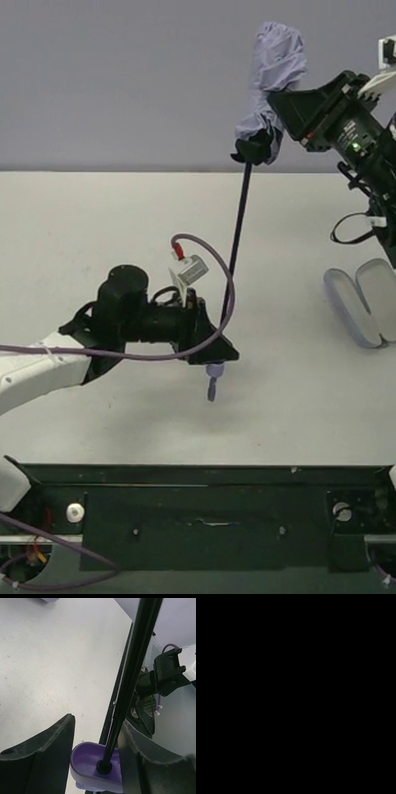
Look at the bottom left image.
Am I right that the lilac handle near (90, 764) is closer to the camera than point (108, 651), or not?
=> yes
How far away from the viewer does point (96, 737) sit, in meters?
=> Somewhere near 0.361m.
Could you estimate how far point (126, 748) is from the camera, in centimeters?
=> Around 8.6cm.
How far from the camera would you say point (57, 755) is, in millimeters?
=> About 95mm from the camera.
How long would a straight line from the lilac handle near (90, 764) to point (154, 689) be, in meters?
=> My estimate is 0.348m.
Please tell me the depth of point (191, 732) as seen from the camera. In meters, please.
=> The camera is 0.686m from point (191, 732).
